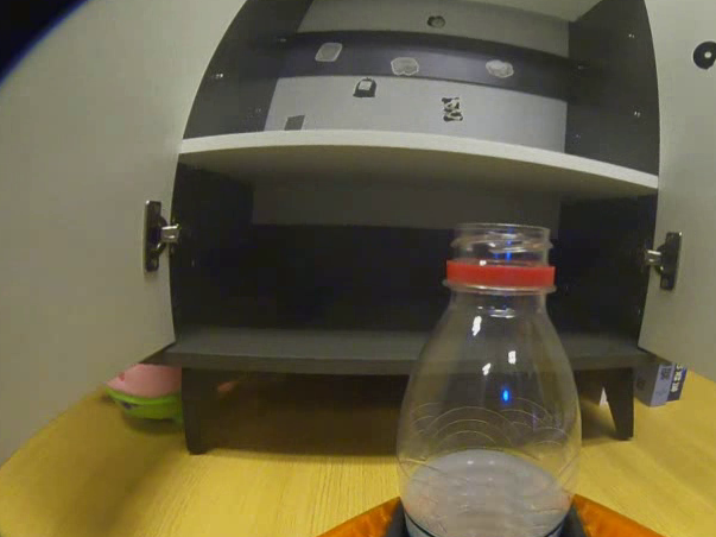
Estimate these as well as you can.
### Estimate the camera's range to the surface at (660, 202).
[A] 5.4 in
[B] 16.5 in
[C] 11.4 in
[D] 7.9 in
C

### Guess how far the surface at (619, 55) is from the lens.
[A] 14.1 in
[B] 22.2 in
A

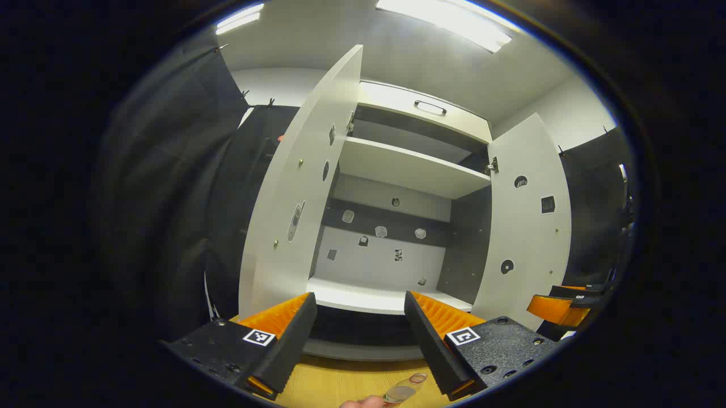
### Estimate the camera's range to the surface at (378, 102).
[A] 18.4 in
[B] 10.6 in
A

### Guess how far the surface at (332, 167) is from the lens.
[A] 32.2 in
[B] 48.4 in
[C] 21.4 in
[D] 14.3 in
D

